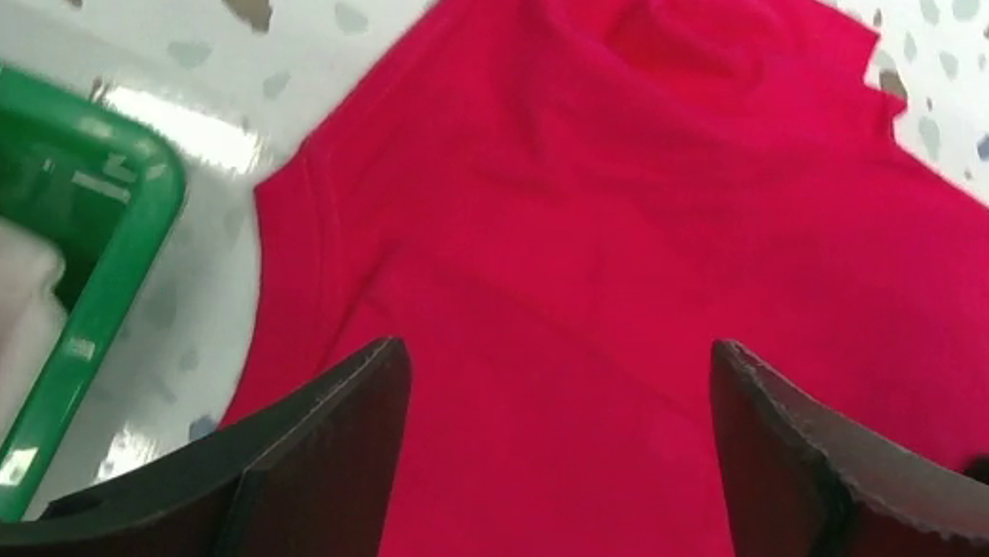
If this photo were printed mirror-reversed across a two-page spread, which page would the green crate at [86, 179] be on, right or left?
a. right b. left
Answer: a
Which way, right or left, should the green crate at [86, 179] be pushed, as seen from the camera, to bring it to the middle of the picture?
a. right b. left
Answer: a
